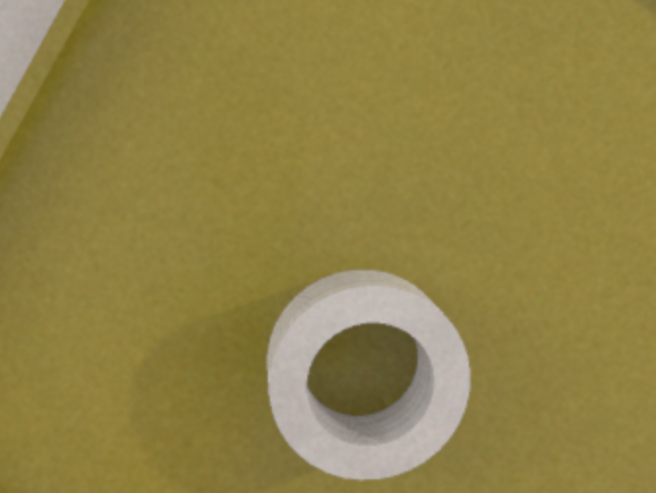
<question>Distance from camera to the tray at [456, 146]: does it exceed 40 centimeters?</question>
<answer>no</answer>
